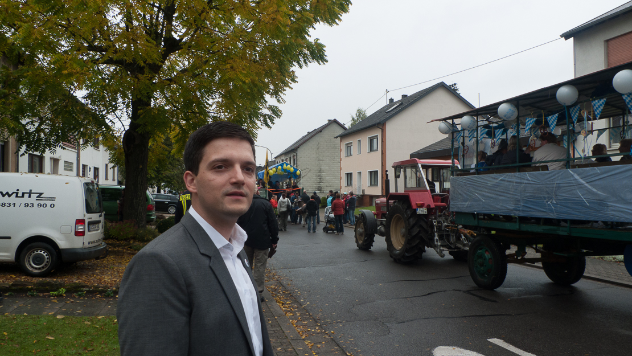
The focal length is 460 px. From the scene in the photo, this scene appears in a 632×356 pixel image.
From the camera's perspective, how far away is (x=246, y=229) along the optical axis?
6852 mm

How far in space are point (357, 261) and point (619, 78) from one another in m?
7.36

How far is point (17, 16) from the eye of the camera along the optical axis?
24.1ft

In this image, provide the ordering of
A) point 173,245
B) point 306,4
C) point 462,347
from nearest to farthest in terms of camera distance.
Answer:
point 173,245
point 462,347
point 306,4

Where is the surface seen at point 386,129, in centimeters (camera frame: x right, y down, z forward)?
(519, -354, 3323)

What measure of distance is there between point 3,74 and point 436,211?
895cm

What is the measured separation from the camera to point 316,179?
50.5m

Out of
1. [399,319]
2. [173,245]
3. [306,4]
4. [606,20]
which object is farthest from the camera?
[606,20]

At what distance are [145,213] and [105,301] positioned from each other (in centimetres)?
605

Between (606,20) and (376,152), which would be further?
(376,152)

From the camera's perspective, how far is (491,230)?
8.13 metres

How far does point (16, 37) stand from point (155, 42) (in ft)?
7.02

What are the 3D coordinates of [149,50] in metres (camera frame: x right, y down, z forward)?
(-2.86, -2.19, 7.89)

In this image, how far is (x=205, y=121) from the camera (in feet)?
29.2

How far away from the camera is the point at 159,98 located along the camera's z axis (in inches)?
339

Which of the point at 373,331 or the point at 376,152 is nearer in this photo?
the point at 373,331

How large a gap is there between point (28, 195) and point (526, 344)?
8329 mm

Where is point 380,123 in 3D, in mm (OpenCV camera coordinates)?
(4708, -3974, 33083)

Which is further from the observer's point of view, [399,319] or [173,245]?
[399,319]

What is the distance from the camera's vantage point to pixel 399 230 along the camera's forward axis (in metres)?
11.1

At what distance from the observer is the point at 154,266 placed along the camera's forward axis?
1.34 m

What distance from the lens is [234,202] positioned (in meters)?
1.62

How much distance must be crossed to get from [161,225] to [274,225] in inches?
363
